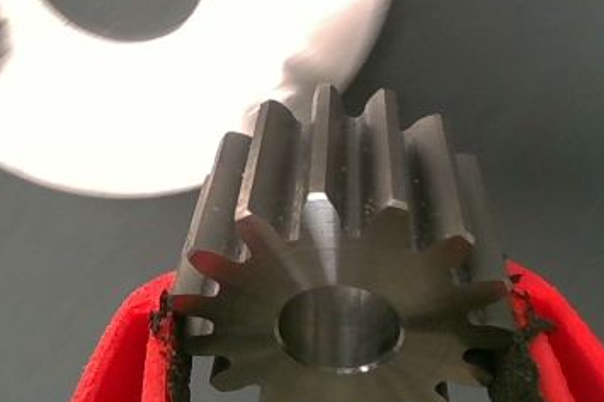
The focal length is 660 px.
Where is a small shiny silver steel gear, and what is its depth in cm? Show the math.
Location: (342, 275)
Edge pixels: (173, 306), (489, 221)
Apparent span = sqrt((489 - 173)^2 + (306 - 221)^2) = 327 px
True span ≈ 4.0 cm
Distance from the camera = focal length * true span / apparent span = 660 * 4.0 / 327 = 8.1 cm
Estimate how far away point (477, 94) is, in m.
0.182
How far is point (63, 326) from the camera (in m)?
0.210
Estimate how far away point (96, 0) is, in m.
0.168
